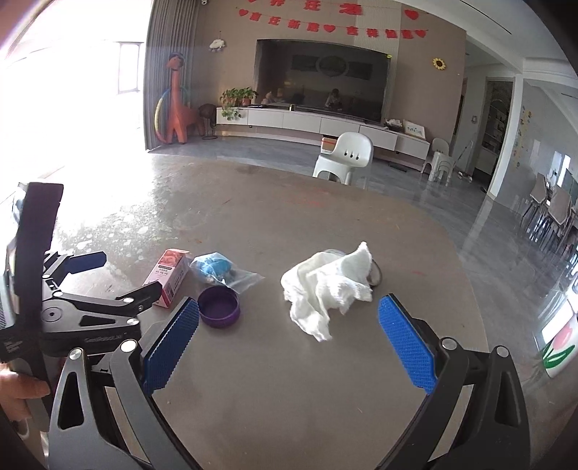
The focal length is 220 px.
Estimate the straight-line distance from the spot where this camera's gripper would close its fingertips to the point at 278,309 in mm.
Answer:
124

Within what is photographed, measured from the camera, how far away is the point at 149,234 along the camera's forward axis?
323 mm

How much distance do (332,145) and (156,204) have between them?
7.640ft

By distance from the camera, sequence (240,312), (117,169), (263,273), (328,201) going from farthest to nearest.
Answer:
(117,169), (328,201), (263,273), (240,312)

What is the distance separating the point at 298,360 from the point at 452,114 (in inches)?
131.58

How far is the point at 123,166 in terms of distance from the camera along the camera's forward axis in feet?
1.964

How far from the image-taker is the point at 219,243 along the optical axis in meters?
0.328

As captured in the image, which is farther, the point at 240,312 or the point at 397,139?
the point at 397,139

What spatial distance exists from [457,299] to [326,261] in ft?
0.754

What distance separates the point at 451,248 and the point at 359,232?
0.727ft

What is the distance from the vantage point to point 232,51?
214.5 centimetres

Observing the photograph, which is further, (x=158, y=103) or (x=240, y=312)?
(x=158, y=103)

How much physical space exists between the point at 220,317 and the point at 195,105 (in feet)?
11.236

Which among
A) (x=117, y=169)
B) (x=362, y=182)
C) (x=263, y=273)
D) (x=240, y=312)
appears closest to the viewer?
(x=240, y=312)

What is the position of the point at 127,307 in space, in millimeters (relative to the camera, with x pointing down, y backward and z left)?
(50, -123, 117)

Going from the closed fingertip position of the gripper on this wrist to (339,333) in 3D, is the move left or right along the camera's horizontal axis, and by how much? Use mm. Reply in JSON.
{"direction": "right", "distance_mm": 55}

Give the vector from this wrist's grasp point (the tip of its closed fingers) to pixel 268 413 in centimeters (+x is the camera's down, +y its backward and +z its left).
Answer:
(11.5, -1.7, 1.8)

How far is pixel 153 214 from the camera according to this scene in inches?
14.80

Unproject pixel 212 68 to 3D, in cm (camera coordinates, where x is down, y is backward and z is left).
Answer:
(-237.6, -230.8, 106.4)

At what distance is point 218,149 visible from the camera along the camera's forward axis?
7.697 ft

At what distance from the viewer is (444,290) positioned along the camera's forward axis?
0.924 feet

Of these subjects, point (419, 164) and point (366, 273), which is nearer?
point (366, 273)

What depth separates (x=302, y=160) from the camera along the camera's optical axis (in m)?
2.174

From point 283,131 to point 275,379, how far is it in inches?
113.14

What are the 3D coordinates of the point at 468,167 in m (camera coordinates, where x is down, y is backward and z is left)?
(-1.378, -3.135, -3.541)

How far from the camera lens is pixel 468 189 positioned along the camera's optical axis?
2.479 m

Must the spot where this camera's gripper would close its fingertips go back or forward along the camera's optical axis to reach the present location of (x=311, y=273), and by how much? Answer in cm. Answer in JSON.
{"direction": "forward", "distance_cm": 11.6}
